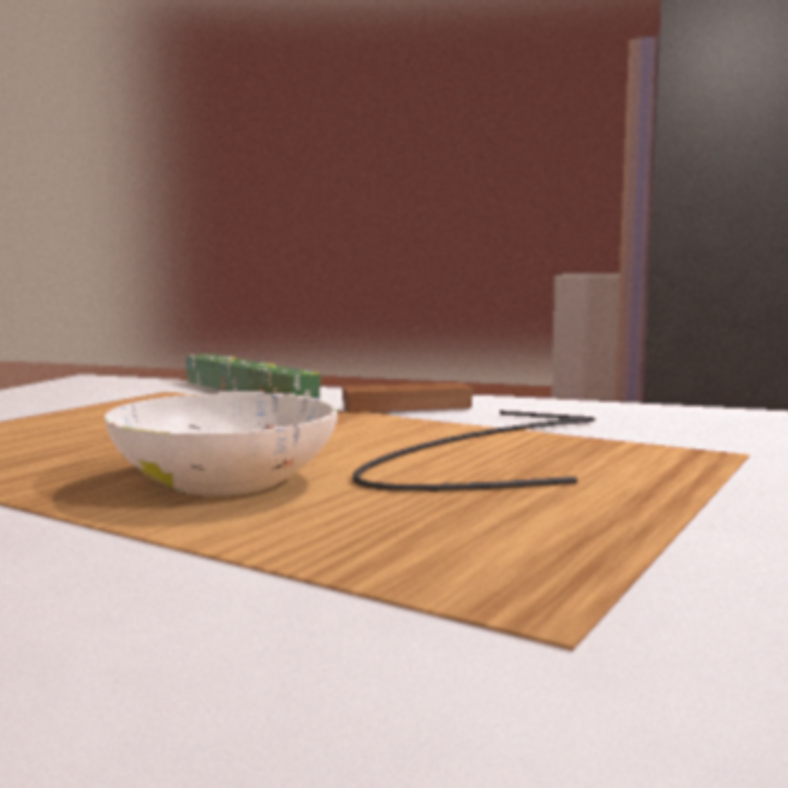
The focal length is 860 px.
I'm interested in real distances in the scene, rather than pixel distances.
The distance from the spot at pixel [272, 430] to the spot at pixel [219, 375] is 14 inches.
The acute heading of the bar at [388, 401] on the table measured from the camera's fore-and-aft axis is 77°.
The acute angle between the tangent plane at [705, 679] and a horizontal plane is 0°.
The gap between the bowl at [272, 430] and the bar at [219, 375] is 6 inches.
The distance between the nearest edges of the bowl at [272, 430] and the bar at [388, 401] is 5 inches.
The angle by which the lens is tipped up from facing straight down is 81°.
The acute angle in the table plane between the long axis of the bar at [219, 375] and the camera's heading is 40°.
